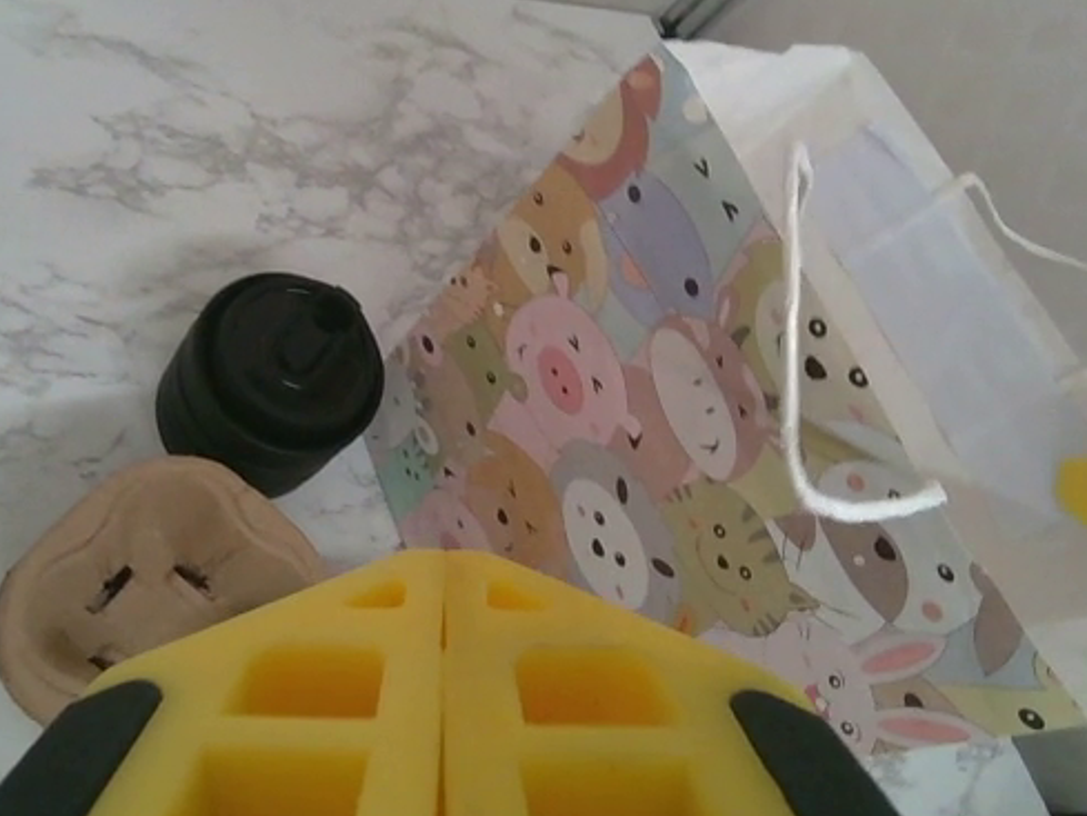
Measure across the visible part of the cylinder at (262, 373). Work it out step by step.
Actual span ≈ 8.9 cm
Edge pixels: (183, 338), (370, 421)
Span in the image = √((370 - 183)² + (421 - 338)²) = 205 px
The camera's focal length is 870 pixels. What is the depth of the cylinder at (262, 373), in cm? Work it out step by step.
Depth = focal length · actual span / span in the image = 870 · 8.9 / 205 = 37.8 cm
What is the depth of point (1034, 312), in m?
0.30
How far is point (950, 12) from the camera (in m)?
0.66
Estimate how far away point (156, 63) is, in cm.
50.1
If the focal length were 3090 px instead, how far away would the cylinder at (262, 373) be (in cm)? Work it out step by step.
Depth = focal length · actual span / span in the image = 3090 · 8.9 / 205 = 134.2 cm
